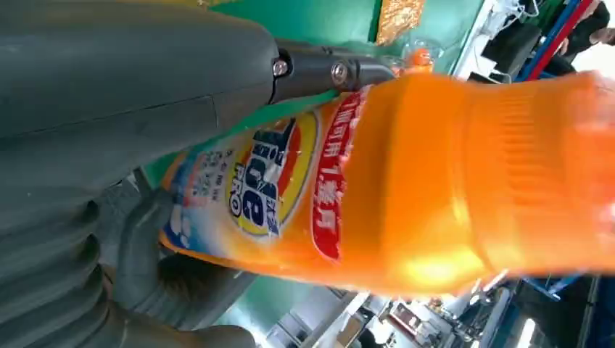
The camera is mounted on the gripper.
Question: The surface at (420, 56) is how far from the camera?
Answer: It's 50.0 cm away.

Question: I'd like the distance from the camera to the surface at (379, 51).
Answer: About 47.6 cm.

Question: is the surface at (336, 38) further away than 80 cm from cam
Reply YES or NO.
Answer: NO.

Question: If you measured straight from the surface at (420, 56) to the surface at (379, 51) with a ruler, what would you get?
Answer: Straight line: 7.5 cm.

